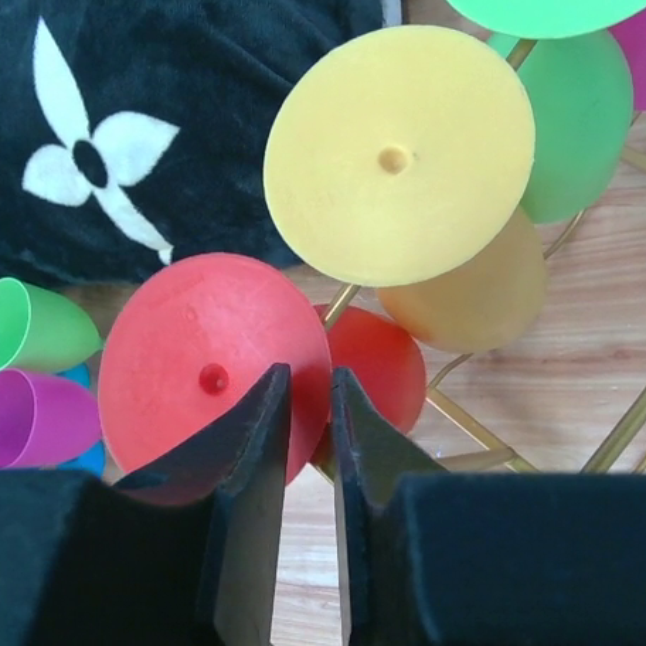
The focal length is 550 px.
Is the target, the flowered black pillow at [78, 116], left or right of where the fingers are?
Left, I think.
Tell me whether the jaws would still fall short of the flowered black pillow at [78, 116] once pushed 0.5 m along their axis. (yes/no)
No.
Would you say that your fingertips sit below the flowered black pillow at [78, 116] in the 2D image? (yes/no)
Yes.
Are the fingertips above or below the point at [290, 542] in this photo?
In the photo, the fingertips are above the point at [290, 542].
